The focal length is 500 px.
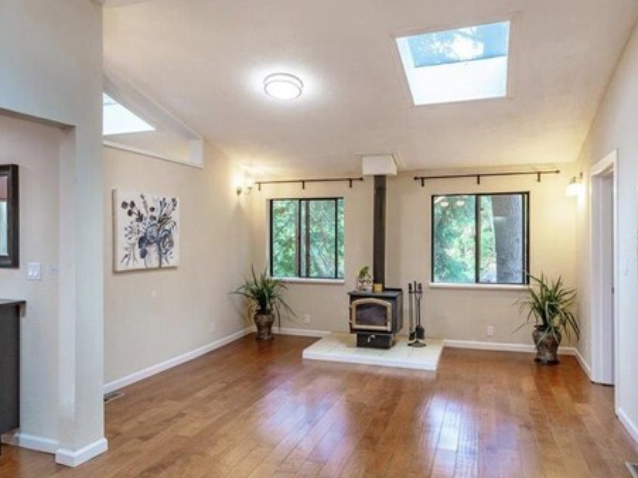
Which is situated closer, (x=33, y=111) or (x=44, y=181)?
(x=33, y=111)

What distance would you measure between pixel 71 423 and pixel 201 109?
3.40 meters

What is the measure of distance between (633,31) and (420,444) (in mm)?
3237

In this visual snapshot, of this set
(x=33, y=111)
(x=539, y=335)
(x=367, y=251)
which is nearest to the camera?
(x=33, y=111)

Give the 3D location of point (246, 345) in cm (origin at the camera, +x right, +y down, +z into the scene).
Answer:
(-95, 140, 650)

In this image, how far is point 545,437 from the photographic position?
3.55 metres

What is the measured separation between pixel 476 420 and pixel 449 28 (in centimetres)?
297

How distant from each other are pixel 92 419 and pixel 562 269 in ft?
18.0

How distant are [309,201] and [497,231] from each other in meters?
2.59

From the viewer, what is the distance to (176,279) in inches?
215

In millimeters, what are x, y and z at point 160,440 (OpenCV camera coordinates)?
(-1089, 1384, 3353)

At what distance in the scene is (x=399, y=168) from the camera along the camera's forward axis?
677cm

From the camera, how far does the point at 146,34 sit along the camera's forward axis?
13.2 ft

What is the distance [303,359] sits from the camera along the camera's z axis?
5804 mm

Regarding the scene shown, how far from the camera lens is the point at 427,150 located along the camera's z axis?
19.8ft

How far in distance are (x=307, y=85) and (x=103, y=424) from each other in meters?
3.30

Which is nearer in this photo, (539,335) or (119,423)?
(119,423)

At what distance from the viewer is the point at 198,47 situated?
4.16 metres

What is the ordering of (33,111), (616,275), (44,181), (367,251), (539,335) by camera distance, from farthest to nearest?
1. (367,251)
2. (539,335)
3. (616,275)
4. (44,181)
5. (33,111)

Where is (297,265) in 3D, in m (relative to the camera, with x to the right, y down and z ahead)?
(-0.32, 0.39, 7.41)

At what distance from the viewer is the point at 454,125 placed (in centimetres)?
533

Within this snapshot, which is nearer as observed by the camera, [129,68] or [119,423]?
[119,423]

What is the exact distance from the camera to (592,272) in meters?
5.08
